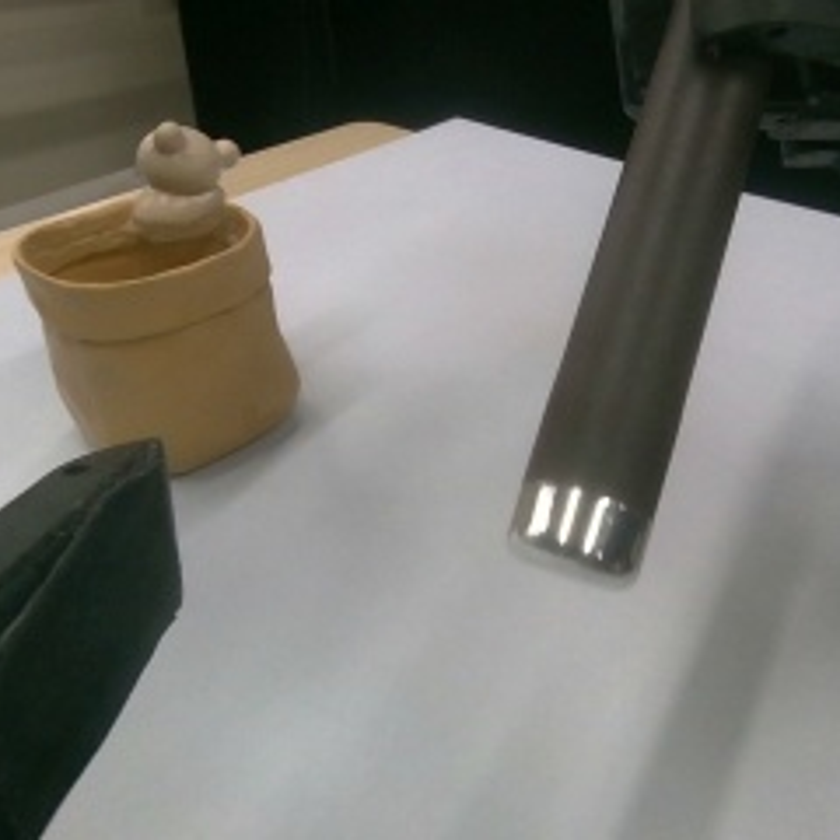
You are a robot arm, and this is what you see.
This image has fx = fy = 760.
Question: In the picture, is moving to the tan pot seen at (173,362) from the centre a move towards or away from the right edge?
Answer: away from

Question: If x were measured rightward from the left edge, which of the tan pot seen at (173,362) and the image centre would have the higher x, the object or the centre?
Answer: the centre

